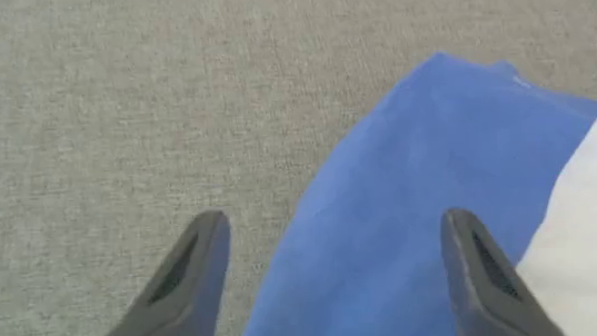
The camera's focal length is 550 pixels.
What depth does the camera see the spot at pixel (478, 12) at? In inches, please. Use a full sentence.
Answer: The depth of the spot at pixel (478, 12) is 10.4 inches.
What depth does the camera see the spot at pixel (317, 197) at? In inches, please. Use a full sentence.
Answer: The depth of the spot at pixel (317, 197) is 6.9 inches.
What depth does the camera see the spot at pixel (86, 78) at? In inches, please. Use a full sentence.
Answer: The depth of the spot at pixel (86, 78) is 8.8 inches.
What depth does the camera see the spot at pixel (503, 17) at? In inches, please. Use a full sentence.
Answer: The depth of the spot at pixel (503, 17) is 10.4 inches.
What depth does the camera see the spot at pixel (473, 237) at? In inches, please. Use a full sentence.
Answer: The depth of the spot at pixel (473, 237) is 3.9 inches.
What depth does the camera see the spot at pixel (101, 277) at? In inches, please. Use a full sentence.
Answer: The depth of the spot at pixel (101, 277) is 6.9 inches.
I'd like the distance from the camera to the spot at pixel (80, 142). In inches, please. Use a full sentence.
Answer: The range from the camera to the spot at pixel (80, 142) is 8.1 inches.
